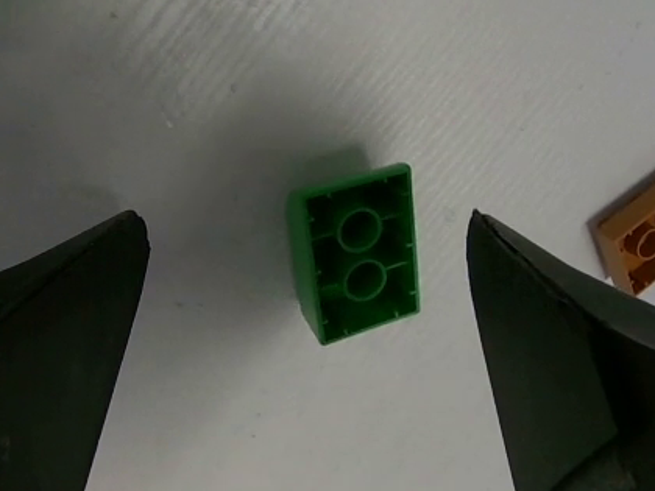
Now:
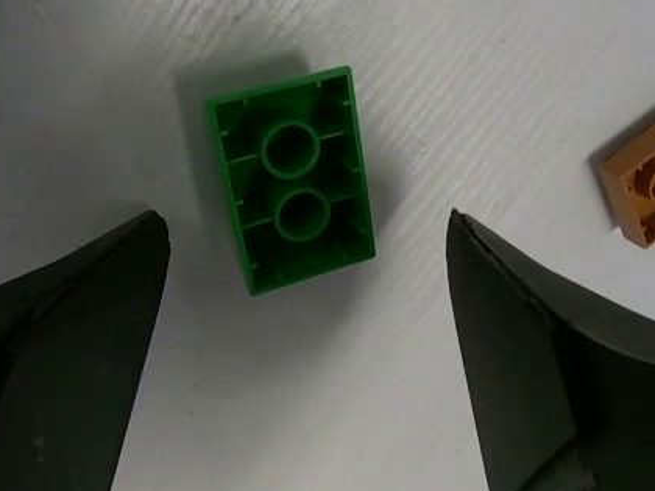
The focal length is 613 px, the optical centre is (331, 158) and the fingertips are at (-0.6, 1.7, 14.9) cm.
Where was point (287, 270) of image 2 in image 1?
[351, 324]
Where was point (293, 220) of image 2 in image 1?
[357, 284]
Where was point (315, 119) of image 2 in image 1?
[378, 204]
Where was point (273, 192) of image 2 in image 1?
[343, 262]
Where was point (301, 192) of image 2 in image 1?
[365, 262]
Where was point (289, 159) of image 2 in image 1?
[357, 237]
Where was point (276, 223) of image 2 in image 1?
[344, 287]
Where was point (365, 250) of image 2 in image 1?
[412, 307]
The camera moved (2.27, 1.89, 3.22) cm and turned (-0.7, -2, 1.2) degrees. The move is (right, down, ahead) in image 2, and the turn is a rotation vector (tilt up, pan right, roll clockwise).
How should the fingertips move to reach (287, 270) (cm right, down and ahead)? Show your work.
In image 1: (351, 324)
Lens distortion: small
With the camera's turn undone = (351, 324) rotated by (0.7, 2, -1.2) degrees = (376, 316)
Disparity in x = 376 − 287 = 89 px
Pixels from centre = 376 − 331 = 45 px
Depth = (focal length × move right − pixels from centre × move ahead) ÷ disparity = (613 × 2.27 − 45 × 3.22) ÷ 89 = (1391.51 − 144.9) ÷ 89 = 1246.61 ÷ 89 = 14.0 cm
Right of the camera = (x − centre x) × depth ÷ focal length = (287 − 331) × 14.0 ÷ 613 = -1.0 cm
Down from the camera = (y − centre y) × depth ÷ focal length = (270 − 158) × 14.0 ÷ 613 = 2.6 cm
Offset = (right, down, depth) − fingertips = (-1.0, 2.6, 14.0) − (-0.6, 1.7, 14.9) = (-0.4, 0.9, -0.9) cm
Between the fingers? yes
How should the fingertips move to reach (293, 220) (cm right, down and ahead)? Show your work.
In image 1: (357, 284)
Lens distortion: small
With the camera's turn undone = (357, 284) rotated by (0.7, 2, -1.2) degrees = (381, 276)
Disparity in x = 381 − 293 = 88 px
Pixels from centre = 381 − 331 = 50 px
Depth = (focal length × move right − pixels from centre × move ahead) ÷ disparity = (613 × 2.27 − 50 × 3.22) ÷ 88 = (1391.51 − 161) ÷ 88 = 1230.51 ÷ 88 = 14.0 cm
Right of the camera = (x − centre x) × depth ÷ focal length = (293 − 331) × 14.0 ÷ 613 = -0.9 cm
Down from the camera = (y − centre y) × depth ÷ focal length = (220 − 158) × 14.0 ÷ 613 = 1.4 cm
Offset = (right, down, depth) − fingertips = (-0.9, 1.4, 14.0) − (-0.6, 1.7, 14.9) = (-0.3, -0.3, -0.9) cm
Between the fingers? yes
